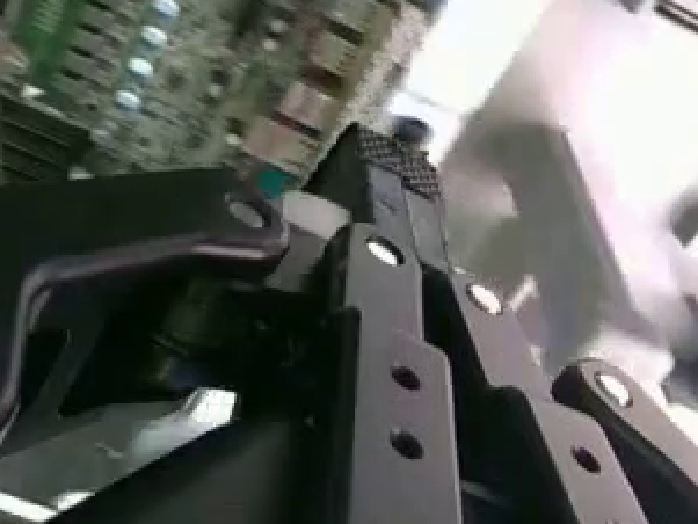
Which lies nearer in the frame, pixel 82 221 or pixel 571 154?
pixel 82 221

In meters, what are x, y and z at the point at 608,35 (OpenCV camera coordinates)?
(0.099, -0.086, 0.351)

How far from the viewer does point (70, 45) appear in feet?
1.137

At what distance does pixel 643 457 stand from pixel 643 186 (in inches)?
11.47

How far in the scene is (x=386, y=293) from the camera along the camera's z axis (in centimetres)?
11.3

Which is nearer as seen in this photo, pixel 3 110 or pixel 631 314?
pixel 631 314

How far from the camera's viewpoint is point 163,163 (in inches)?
14.96

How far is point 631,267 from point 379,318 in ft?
1.076

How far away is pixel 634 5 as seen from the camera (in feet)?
1.074

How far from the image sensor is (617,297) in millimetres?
281

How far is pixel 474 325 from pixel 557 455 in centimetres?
2.9

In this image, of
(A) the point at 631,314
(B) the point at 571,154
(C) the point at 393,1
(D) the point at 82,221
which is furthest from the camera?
(B) the point at 571,154

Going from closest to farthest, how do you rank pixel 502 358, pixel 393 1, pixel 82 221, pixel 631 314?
pixel 82 221
pixel 502 358
pixel 631 314
pixel 393 1

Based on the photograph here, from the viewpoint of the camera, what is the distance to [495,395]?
109 mm

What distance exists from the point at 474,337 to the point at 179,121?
10.63 inches

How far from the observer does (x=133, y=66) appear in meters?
0.351

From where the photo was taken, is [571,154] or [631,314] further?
[571,154]

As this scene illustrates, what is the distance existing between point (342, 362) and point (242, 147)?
0.838ft

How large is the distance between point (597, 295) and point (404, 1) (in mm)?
114

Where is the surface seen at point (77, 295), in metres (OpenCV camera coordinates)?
(-0.028, 0.003, 0.094)

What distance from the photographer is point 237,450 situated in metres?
0.086

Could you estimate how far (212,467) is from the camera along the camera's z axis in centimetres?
8.3

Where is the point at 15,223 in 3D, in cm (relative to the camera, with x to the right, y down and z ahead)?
(-3.4, -0.4, 9.3)
